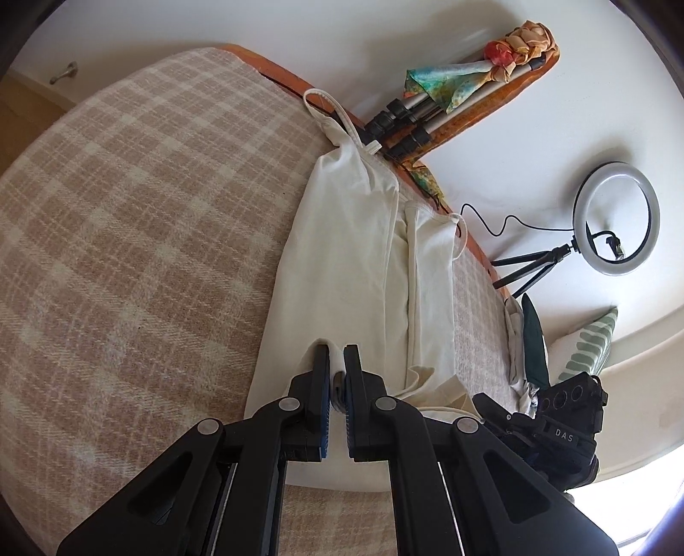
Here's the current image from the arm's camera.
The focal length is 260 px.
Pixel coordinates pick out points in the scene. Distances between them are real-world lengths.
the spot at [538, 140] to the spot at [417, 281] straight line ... 35cm
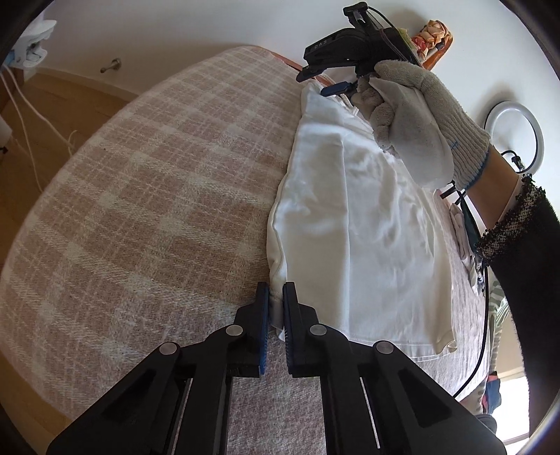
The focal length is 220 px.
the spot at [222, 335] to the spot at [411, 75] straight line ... 23cm
